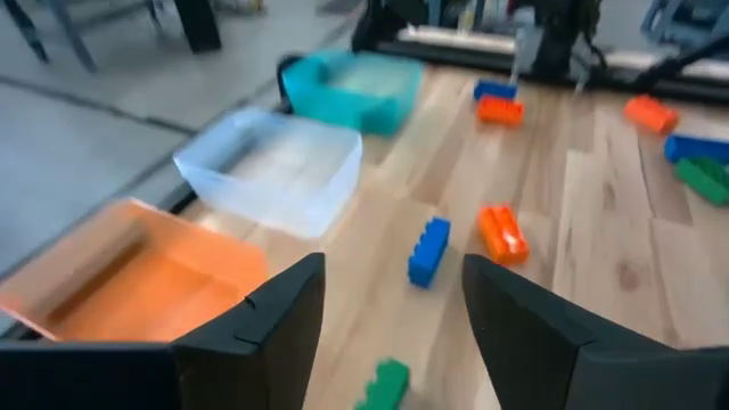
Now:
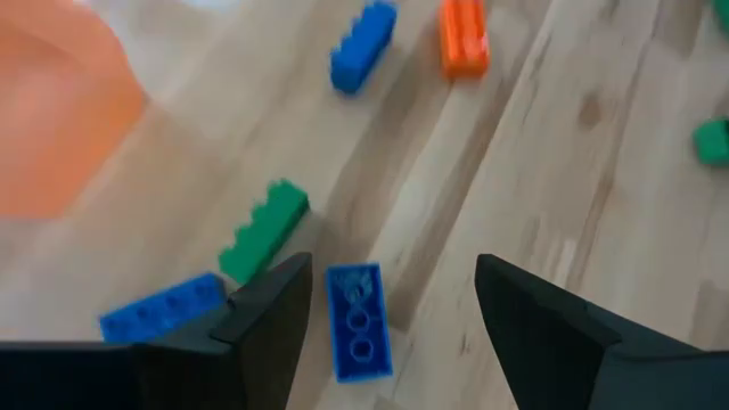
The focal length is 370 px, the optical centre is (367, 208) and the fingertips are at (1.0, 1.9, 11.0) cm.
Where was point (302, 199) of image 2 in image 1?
[406, 375]
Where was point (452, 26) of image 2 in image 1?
[493, 229]
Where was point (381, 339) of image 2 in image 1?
out of view
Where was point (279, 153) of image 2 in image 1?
[377, 339]
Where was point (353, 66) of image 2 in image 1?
[425, 266]
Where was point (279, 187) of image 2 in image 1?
[387, 364]
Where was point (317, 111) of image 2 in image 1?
[400, 304]
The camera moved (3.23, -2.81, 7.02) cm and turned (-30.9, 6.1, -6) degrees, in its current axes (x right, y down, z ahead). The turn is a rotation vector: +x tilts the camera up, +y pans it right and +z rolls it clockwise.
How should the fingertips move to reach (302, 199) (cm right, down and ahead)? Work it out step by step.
In image 1: (406, 375)
Lens distortion: small
Corrected for the turn = (406, 375) rotated by (30.9, -6.1, 6) degrees = (358, 166)
Shift in x = 358 - 302 = 56 px
Pixels from centre = 358 - 367 = -9 px
Depth = (focal length · move right - pixels from centre · move ahead) / shift = (370 · 3.23 - (-9) · 7.02) / 56 = (1195.1 - (-63.18)) / 56 = 1258.28 / 56 = 22.5 cm
Right of the camera = (x - centre x) · depth / focal length = (302 - 367) · 22.5 / 370 = -4.0 cm
Down from the camera = (y - centre y) · depth / focal length = (199 - 208) · 22.5 / 370 = -0.5 cm
Offset = (right, down, depth) - fingertips = (-4.0, -0.5, 22.5) - (1.0, 1.9, 11.0) = (-5.0, -2.4, 11.5) cm
Between the fingers? no
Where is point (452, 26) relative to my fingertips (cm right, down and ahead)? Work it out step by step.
In image 1: (493, 229)
Lens distortion: small
Corrected for the turn = (493, 229) rotated by (30.9, -6.1, 6) degrees = (469, 30)
Shift in x = 469 - 452 = 17 px
Pixels from centre = 469 - 367 = 102 px
Depth = (focal length · move right - pixels from centre · move ahead) / shift = (370 · 3.23 - 102 · 7.02) / 17 = (1195.1 - 716.04) / 17 = 479.06 / 17 = 28.2 cm
Right of the camera = (x - centre x) · depth / focal length = (452 - 367) · 28.2 / 370 = 6.5 cm
Down from the camera = (y - centre y) · depth / focal length = (26 - 208) · 28.2 / 370 = -13.9 cm
Offset = (right, down, depth) - fingertips = (6.5, -13.9, 28.2) - (1.0, 1.9, 11.0) = (5.5, -15.8, 17.2) cm
Between the fingers? no
